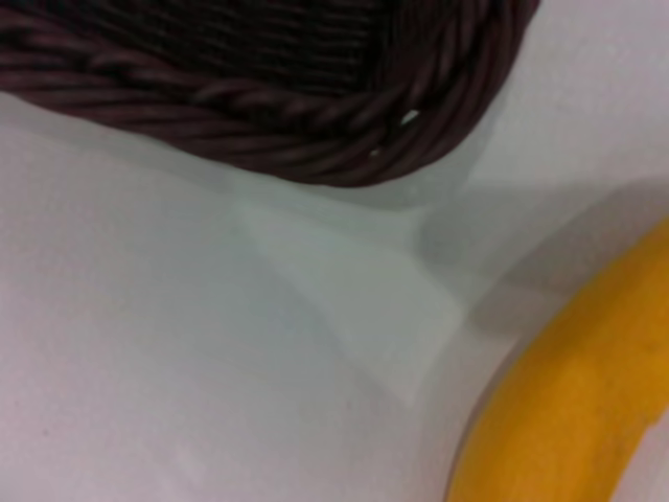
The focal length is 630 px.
**Along the viewing direction, how far away is the point at 476,291? Tell me briefly.**
9.8 inches or so.

**Under 20 inches from the camera, the point at 373,472? Write 1 for yes and 0 for no.**
1

**depth of the point at 496,226
Tell me briefly.**
Somewhere near 9.8 inches.

**I'd like the distance from the camera to the point at 129,267. Tell me briefly.**
It's about 9.5 inches away.

